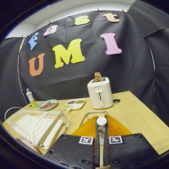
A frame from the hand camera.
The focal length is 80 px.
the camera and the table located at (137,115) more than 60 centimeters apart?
no
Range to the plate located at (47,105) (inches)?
23.4 inches
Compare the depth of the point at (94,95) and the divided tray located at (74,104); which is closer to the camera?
the point at (94,95)
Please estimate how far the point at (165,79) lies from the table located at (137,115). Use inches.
22.3 inches
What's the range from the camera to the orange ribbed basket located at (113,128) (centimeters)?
8.4 centimeters
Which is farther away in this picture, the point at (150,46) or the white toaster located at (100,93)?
the point at (150,46)
